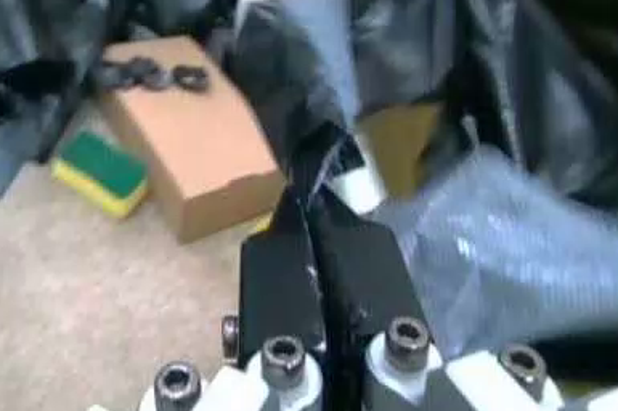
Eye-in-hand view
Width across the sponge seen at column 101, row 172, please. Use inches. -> 2.7
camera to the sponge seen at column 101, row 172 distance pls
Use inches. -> 26.4
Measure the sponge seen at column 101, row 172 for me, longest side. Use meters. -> 0.113
